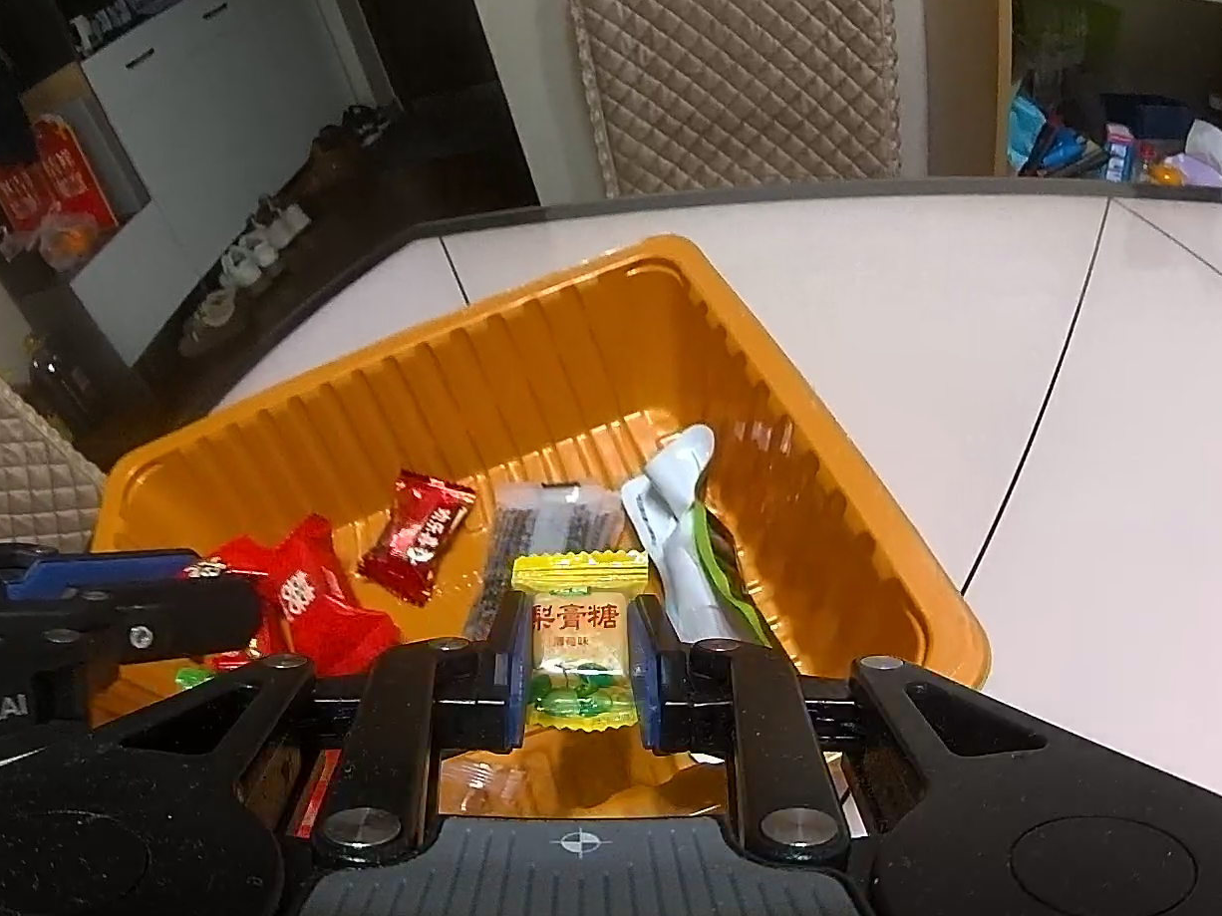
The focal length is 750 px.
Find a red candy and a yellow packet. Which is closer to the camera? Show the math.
Red candy: at (429, 506), depth ≈ 29.6 cm
Yellow packet: at (578, 591), depth ≈ 13.5 cm
Depths: 13.5 < 29.6
Closer to the camera: yellow packet
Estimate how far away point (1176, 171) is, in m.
0.713
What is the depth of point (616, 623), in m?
0.130
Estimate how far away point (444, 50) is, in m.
2.658
